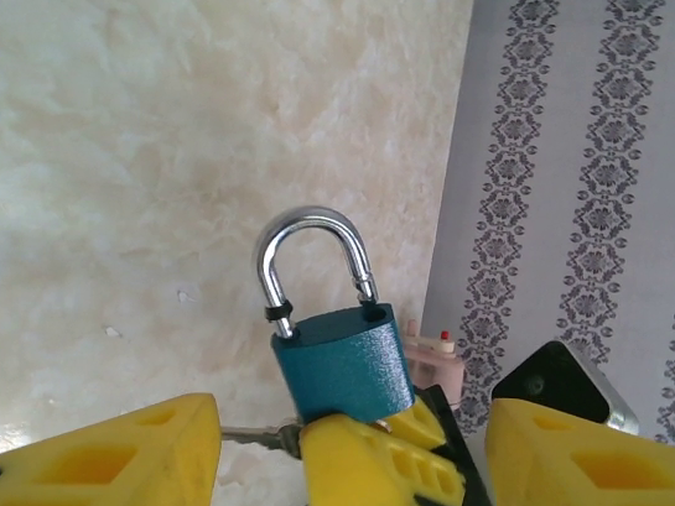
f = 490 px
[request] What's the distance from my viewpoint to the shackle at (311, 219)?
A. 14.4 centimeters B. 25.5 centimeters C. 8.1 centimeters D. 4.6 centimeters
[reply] A
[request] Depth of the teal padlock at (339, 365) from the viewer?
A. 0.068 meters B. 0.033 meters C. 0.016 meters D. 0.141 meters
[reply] D
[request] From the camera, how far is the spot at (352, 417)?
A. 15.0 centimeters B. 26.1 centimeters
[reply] A
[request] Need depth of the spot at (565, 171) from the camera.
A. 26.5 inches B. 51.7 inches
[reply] A
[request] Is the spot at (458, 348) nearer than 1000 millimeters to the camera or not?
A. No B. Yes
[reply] B
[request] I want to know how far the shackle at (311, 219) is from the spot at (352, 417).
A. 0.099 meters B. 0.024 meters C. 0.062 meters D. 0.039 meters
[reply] C
